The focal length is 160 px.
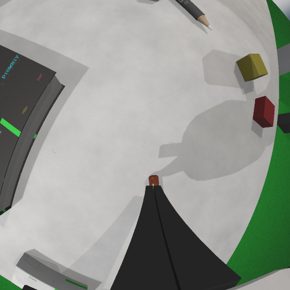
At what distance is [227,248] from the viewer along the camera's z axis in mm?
174

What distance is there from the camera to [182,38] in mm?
157

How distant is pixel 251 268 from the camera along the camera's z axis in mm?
1086

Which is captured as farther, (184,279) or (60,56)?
(60,56)

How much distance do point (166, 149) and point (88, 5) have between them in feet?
0.662

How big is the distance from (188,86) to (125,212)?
0.146m

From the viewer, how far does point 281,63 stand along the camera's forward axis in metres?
0.676

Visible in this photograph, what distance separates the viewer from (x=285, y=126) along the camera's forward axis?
1.052m

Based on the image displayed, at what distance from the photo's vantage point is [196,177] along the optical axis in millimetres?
158

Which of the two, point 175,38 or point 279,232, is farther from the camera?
point 279,232

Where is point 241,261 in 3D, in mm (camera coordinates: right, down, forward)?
(968, 1173, 1022)

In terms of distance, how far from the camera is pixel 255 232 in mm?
1044

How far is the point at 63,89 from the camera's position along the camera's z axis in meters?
0.127

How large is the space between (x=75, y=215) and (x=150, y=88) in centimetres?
14.4

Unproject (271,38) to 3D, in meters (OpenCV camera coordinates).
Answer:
(0.306, -0.258, 0.222)

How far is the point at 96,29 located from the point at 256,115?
233 mm

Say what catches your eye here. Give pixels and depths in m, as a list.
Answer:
- box (42, 276): 0.096 m
- marker (194, 12): 0.151 m
- block (263, 112): 0.164 m

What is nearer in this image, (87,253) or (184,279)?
(184,279)
